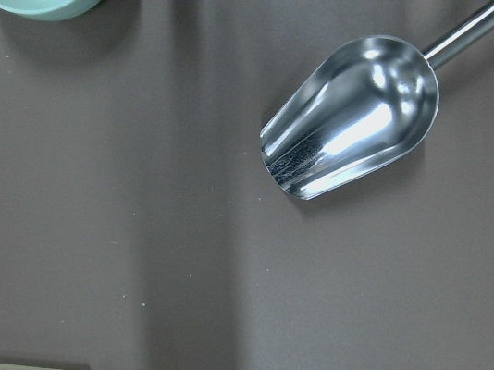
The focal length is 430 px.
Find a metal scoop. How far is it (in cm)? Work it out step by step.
Position in the image: (365, 106)
Opposite edges: (354, 41), (433, 120)
Size in the image = √((433 − 354)² + (120 − 41)²) = 112 px
Physical size ≈ 8.6 cm
Distance from the camera = focal length × physical size ÷ size in the image = 430 × 8.6 ÷ 112 = 33.0 cm
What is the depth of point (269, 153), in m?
0.363
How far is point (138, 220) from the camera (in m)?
0.389
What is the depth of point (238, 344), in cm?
38.5
